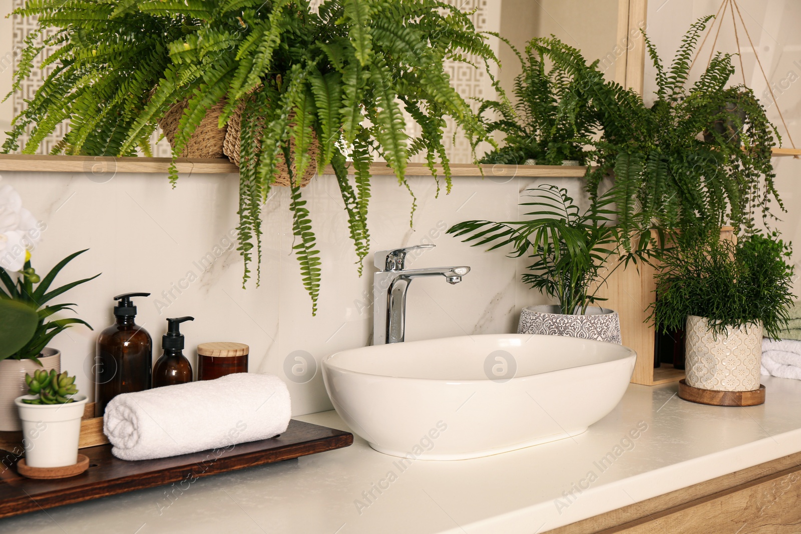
**Question:** Camera-to-wooden jar lid range?
a) 368 cm
b) 1387 cm
c) 189 cm
d) 714 cm
**Answer:** c)

**Question:** Compute the depth of the patterned ceramic planter at column 571, row 324 in camera coordinates.
a) 148 cm
b) 337 cm
c) 508 cm
d) 223 cm
**Answer:** d)

**Question:** Along its longest axis, how long is the round wooden coaster at column 721, row 396?
a) 8 cm
b) 70 cm
c) 16 cm
d) 34 cm
**Answer:** c)

**Question:** How far does the round wooden coaster at column 721, row 396 lie from the point of view of this shot?
a) 371 cm
b) 134 cm
c) 223 cm
d) 617 cm
**Answer:** c)

**Question:** Is the breadth of the amber glass soap dispenser at column 122, row 356 smaller than 20 cm?
a) Yes
b) No
**Answer:** a)

**Question:** How much length does the amber glass soap dispenser at column 122, row 356 have?
a) 57 cm
b) 34 cm
c) 97 cm
d) 20 cm
**Answer:** d)

**Question:** I'd like the real length of the patterned ceramic planter at column 571, row 324, please.
a) 50 cm
b) 81 cm
c) 19 cm
d) 31 cm
**Answer:** c)

**Question:** Which is bigger, the rolled white towel at column 197, row 416 or the wooden jar lid?
a) the wooden jar lid
b) the rolled white towel
**Answer:** b)

